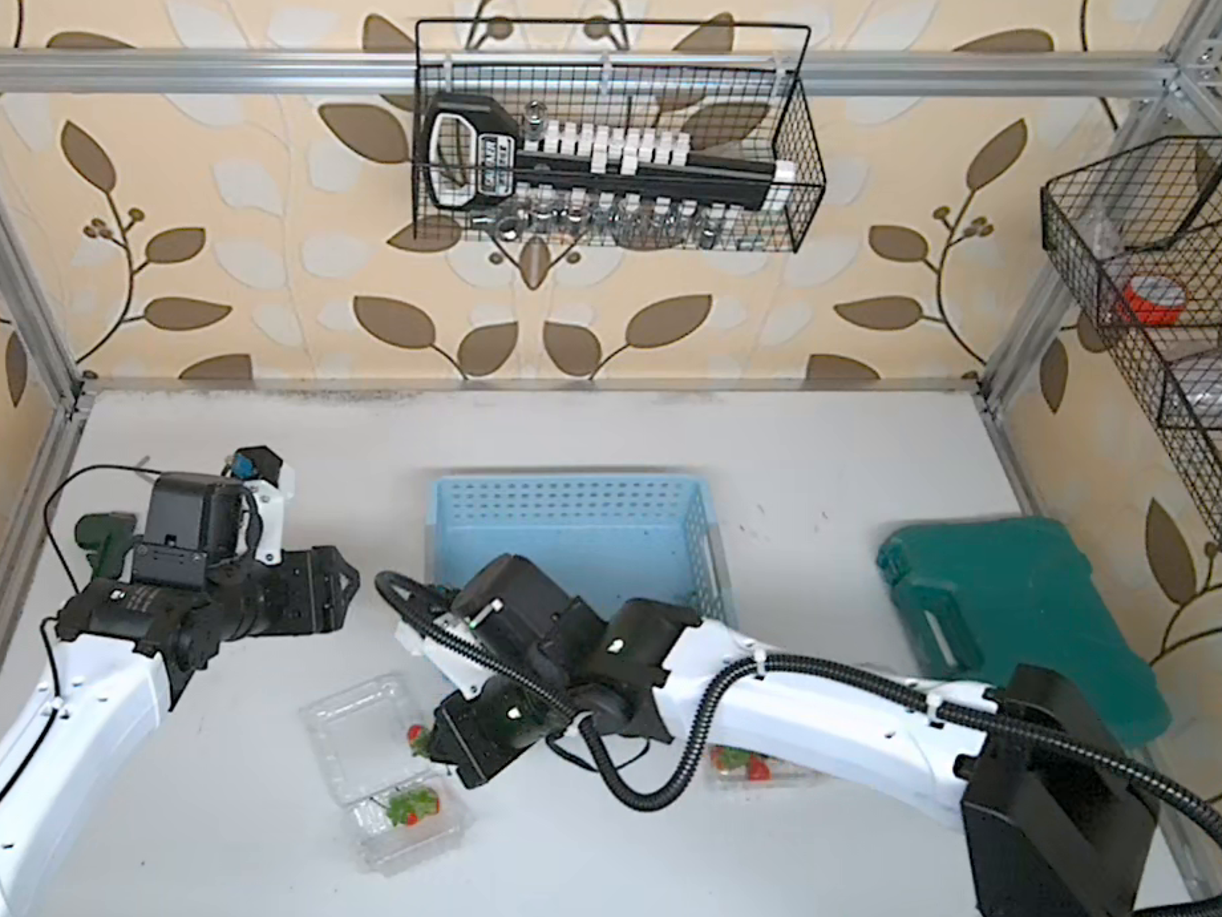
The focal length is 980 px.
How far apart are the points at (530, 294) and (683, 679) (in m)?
0.684
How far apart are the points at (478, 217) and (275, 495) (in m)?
0.322
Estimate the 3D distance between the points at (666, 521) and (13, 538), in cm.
76.0
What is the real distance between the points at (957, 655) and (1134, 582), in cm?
22.1
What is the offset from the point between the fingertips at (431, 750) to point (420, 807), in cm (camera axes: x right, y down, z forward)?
-1.2, 6.6, 5.5
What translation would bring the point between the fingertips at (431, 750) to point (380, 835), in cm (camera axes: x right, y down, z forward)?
-4.8, 9.3, 6.1
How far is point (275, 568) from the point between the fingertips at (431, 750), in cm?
20.7
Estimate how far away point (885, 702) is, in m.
0.507
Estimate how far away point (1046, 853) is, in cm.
44.5
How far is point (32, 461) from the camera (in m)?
1.232
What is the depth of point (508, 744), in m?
0.727
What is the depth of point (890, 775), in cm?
50.0
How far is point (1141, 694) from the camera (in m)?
0.920
